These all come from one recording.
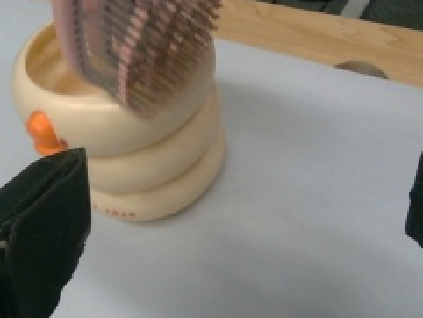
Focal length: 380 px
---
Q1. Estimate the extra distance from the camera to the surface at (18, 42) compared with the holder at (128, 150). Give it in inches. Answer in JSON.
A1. {"value_in": 7}

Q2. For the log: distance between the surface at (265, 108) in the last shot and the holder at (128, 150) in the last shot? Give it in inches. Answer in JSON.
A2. {"value_in": 5}

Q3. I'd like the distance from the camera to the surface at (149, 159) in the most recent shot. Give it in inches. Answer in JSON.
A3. {"value_in": 7}

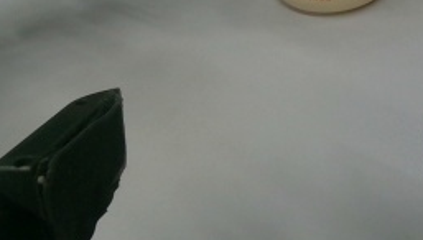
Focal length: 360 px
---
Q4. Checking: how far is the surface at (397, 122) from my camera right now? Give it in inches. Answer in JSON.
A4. {"value_in": 8}

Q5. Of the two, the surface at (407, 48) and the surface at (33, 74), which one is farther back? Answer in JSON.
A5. {"value": "surface at (33, 74)"}

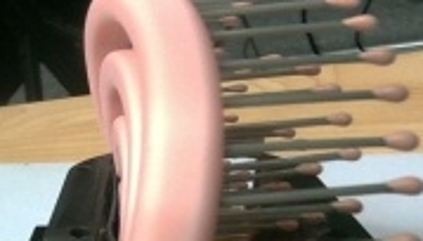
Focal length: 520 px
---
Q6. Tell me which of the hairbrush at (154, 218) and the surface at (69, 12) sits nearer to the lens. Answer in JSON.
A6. {"value": "hairbrush at (154, 218)"}

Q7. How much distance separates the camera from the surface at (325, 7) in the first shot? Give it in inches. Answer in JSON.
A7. {"value_in": 54}

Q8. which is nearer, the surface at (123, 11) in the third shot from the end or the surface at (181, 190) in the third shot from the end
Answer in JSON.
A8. {"value": "surface at (123, 11) in the third shot from the end"}

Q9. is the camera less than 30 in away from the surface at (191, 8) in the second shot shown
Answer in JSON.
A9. {"value": true}

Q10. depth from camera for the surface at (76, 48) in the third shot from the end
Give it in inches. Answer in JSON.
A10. {"value_in": 5}

